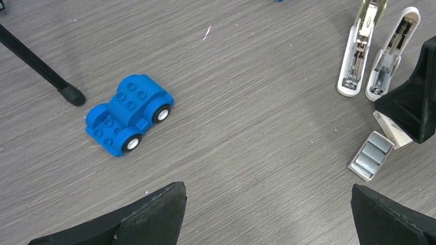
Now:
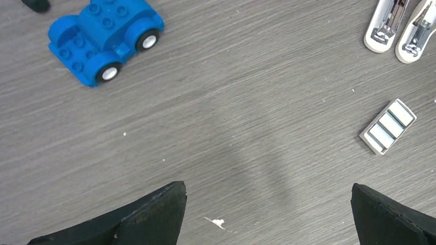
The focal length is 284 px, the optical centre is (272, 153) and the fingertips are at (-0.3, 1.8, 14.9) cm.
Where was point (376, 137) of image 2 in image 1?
[362, 165]
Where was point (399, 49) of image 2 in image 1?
[368, 91]
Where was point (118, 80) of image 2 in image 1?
[140, 148]
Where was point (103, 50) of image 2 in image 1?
[127, 126]
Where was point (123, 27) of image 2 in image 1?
[142, 107]
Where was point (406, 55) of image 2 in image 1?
[374, 95]
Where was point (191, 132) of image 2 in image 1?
[203, 183]
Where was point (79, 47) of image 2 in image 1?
[108, 126]
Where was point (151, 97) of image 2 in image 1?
[167, 159]
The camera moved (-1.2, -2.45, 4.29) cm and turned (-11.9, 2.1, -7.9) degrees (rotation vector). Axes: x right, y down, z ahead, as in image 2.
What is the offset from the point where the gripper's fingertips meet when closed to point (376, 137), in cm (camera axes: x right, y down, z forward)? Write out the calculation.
In image 1: (362, 165)
Lens distortion: small
Corrected for the turn = (362, 165) rotated by (11.9, -2.1, 7.9) degrees = (353, 118)
Disparity in x = 353 - 376 = -23 px
Pixels from centre = 353 - 272 = 81 px
Depth = (focal length * move right - pixels from centre * move ahead) / disparity = (284 * (-1.2) - 81 * 4.29) / (-23) = (-340.8 - 347.49) / (-23) = -688.29 / (-23) = 29.9 cm
Right of the camera = (x - centre x) * depth / focal length = (376 - 272) * 29.9 / 284 = 10.9 cm
Down from the camera = (y - centre y) * depth / focal length = (137 - 153) * 29.9 / 284 = -1.7 cm
Offset = (right, down, depth) - fingertips = (10.9, -1.7, 29.9) - (-0.3, 1.8, 14.9) = (11.2, -3.5, 15.0) cm
Would the fingertips close on that exact spot? no
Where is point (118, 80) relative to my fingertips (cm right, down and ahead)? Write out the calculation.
In image 1: (140, 148)
Lens distortion: small, but the parallax is too slight for a reliable depth
Depth by eye ~ 27.6 cm
Right of the camera ~ -15.1 cm
Down from the camera ~ -7.2 cm
Offset = (right, down, depth) - fingertips = (-15.1, -7.2, 27.6) - (-0.3, 1.8, 14.9) = (-14.8, -9.0, 12.7) cm
Would the fingertips close on that exact spot? no
